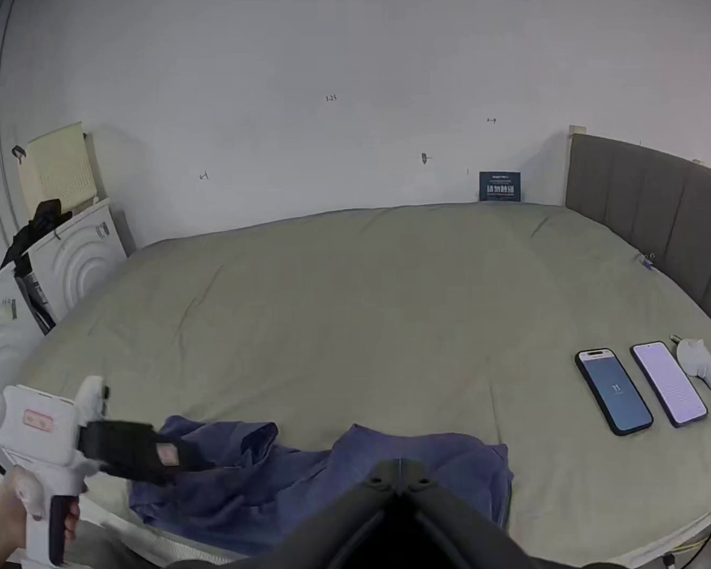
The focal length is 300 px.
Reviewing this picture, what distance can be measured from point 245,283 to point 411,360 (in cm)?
49.4

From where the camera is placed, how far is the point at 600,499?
188 mm

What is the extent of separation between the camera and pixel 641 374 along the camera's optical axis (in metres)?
0.297

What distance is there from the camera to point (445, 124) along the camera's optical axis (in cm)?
105.4

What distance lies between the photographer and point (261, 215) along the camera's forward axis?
1335 millimetres

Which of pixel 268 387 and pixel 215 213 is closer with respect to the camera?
pixel 268 387

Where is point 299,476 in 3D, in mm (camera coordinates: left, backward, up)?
(64, -265, -190)

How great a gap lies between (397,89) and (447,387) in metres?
1.098

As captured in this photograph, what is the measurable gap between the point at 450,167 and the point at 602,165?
22.89 inches

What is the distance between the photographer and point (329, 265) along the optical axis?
2.446ft

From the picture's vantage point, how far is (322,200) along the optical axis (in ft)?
4.157

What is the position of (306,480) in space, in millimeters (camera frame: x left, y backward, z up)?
(55, -257, -190)

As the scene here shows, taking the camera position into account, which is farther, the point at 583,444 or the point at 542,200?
the point at 542,200

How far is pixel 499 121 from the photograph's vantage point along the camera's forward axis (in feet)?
3.303

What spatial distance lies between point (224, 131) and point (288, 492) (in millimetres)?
1362

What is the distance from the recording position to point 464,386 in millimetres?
365

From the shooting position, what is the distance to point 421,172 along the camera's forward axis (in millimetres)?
1160

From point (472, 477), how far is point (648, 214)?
2.552 feet

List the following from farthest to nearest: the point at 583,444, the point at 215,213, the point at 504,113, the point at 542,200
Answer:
the point at 215,213 → the point at 542,200 → the point at 504,113 → the point at 583,444

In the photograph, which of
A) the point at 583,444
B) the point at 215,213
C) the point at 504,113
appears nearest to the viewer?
the point at 583,444

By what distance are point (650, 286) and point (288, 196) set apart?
4.215 ft

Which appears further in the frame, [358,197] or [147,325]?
[358,197]

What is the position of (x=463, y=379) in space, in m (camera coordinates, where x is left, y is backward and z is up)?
(-0.144, -0.375, -0.127)
